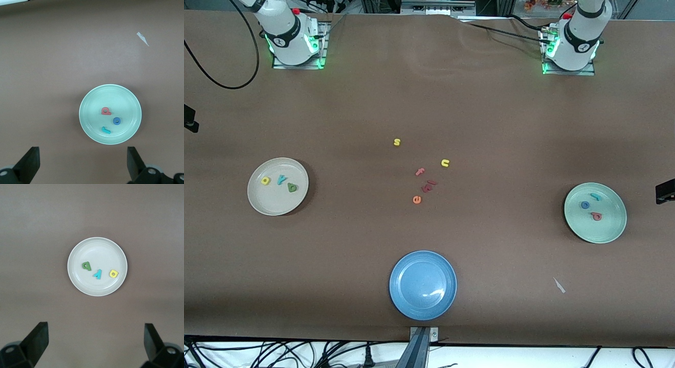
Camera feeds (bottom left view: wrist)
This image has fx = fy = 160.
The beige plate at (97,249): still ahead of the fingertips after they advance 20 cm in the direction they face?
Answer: Yep
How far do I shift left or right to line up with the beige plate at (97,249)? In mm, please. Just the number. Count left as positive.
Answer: 24
